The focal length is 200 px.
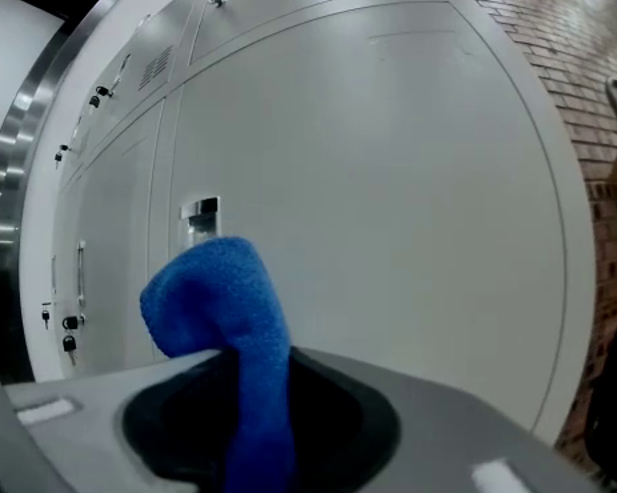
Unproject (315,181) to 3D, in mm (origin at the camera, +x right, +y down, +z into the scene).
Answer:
(5, -37, 114)

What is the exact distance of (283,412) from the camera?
0.277ft

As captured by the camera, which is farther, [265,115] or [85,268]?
[85,268]

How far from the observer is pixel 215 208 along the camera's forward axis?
13.0cm

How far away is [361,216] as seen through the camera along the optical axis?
107 millimetres

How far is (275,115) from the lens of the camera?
0.124 meters

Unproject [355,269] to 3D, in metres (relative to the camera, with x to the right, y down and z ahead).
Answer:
(0.025, 0.012, 0.107)

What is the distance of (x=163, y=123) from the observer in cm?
15.8

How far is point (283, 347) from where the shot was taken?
9.5 centimetres

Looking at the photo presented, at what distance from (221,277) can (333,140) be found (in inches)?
3.94

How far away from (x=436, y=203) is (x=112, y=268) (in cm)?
30.5

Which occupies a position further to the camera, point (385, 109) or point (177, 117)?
point (177, 117)

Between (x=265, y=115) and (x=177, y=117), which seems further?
(x=177, y=117)

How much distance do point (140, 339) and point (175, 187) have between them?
157 millimetres

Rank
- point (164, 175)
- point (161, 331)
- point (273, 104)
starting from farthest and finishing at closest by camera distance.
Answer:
point (164, 175) → point (273, 104) → point (161, 331)

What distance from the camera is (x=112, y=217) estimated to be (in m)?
0.173

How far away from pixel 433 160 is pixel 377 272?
0.067m

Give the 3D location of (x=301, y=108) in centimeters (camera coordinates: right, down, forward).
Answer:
(-0.1, -9.1, 11.9)

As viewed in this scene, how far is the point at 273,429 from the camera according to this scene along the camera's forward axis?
3.11 inches

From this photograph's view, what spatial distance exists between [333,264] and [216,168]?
0.355 ft

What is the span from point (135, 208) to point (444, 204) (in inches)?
10.09

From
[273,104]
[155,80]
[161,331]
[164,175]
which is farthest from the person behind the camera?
[155,80]

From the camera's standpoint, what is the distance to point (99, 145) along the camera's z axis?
214 mm
